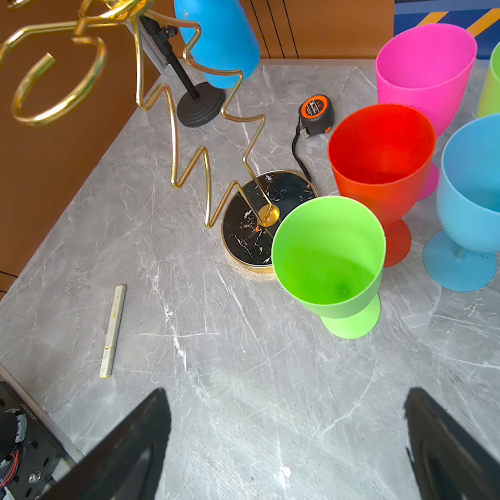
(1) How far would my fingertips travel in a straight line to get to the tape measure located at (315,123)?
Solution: Roughly 42.9 centimeters.
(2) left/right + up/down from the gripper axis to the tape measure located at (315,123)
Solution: Right by 3.9 centimeters, up by 4.8 centimeters.
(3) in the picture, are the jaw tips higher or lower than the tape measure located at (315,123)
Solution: Lower.
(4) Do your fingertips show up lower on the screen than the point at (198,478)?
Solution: No.
